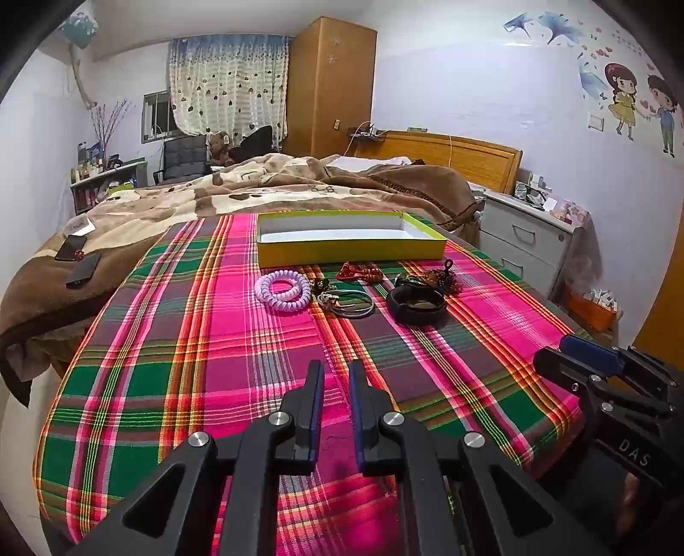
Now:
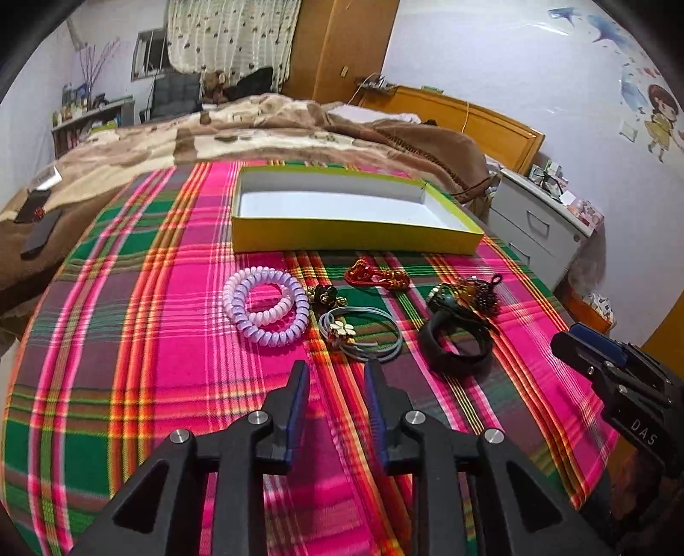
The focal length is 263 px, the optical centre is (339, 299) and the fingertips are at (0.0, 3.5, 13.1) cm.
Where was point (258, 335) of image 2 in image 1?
[278, 303]
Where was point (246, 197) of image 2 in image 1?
[264, 236]
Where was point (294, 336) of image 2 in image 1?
[301, 305]
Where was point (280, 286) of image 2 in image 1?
[291, 280]
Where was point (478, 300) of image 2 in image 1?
[438, 282]
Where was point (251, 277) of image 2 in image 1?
[272, 276]
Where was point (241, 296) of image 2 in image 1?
[266, 287]
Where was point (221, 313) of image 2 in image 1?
[254, 298]
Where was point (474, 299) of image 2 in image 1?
[435, 282]
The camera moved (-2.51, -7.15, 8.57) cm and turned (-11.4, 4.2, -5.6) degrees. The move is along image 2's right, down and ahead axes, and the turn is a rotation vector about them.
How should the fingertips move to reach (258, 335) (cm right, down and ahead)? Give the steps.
Match in image 1: (278, 303)
Lens distortion: small
Without the rotation = (278, 303) rotated by (11.4, -4.2, 5.6) degrees = (258, 242)
Disparity in y = 242 - 335 = -93 px
Pixels from centre = 242 - 299 = -57 px
Depth = (focal length * move down - pixels from centre * move ahead) / disparity = (263 * (-7.15) - (-57) * 8.57) / (-93) = (-1880.45 - (-488.49)) / (-93) = -1391.96 / (-93) = 15.0 cm
Right of the camera ~ -4.8 cm
Down from the camera ~ 2.1 cm
Offset = (right, down, depth) - fingertips = (-4.8, 2.1, 15.0) - (0.0, 3.5, 13.1) = (-4.8, -1.4, 1.9) cm
Between the fingers? no
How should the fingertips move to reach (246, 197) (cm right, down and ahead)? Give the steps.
Match in image 1: (264, 236)
Lens distortion: too large to triangulate
Depth ~ 29.1 cm
Right of the camera ~ -11.3 cm
Down from the camera ~ -12.5 cm
Offset = (right, down, depth) - fingertips = (-11.3, -12.5, 29.1) - (0.0, 3.5, 13.1) = (-11.3, -16.0, 16.0) cm
Between the fingers? no
